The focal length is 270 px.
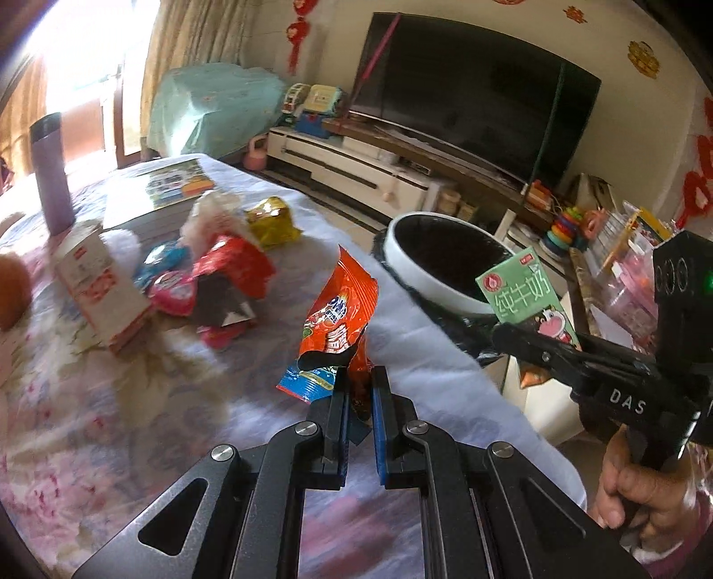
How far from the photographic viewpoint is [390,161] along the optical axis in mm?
1256

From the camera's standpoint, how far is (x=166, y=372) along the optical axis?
0.175 m

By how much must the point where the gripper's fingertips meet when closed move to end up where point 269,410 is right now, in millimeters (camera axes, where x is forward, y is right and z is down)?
(49, -63, 42)

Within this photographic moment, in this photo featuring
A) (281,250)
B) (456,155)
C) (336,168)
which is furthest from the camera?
(336,168)

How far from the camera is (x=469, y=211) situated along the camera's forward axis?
119.1 centimetres

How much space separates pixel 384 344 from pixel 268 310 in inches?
4.28

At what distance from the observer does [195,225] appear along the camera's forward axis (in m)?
0.207

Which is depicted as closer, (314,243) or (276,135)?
(314,243)

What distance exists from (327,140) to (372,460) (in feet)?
5.253

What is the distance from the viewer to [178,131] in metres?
1.250

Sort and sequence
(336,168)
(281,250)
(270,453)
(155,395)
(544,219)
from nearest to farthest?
(270,453), (155,395), (281,250), (544,219), (336,168)

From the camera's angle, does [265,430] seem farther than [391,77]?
No

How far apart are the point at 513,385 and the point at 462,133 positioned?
1.140 metres

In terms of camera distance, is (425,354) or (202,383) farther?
(425,354)

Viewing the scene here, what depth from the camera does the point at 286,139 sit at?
57.47 inches

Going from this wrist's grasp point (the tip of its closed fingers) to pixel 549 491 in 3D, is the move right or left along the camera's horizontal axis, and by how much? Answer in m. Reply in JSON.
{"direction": "right", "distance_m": 0.048}

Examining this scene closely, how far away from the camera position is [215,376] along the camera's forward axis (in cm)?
18.7

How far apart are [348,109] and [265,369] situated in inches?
61.81

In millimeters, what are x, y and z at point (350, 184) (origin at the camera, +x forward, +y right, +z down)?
(1379, -39, -640)

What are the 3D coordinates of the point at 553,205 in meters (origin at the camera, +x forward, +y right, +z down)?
(0.971, 0.895, -0.449)

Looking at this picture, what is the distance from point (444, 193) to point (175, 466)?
1335 mm

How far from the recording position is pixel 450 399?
0.216 m

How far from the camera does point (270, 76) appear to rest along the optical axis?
1.368 meters

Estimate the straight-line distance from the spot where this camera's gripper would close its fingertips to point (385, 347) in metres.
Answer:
0.112

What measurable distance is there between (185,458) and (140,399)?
0.060 meters

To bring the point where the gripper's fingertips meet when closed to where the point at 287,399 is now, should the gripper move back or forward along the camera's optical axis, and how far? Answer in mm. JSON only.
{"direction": "forward", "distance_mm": 58}

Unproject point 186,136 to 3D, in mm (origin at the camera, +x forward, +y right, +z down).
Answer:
(1239, -1082, -1050)
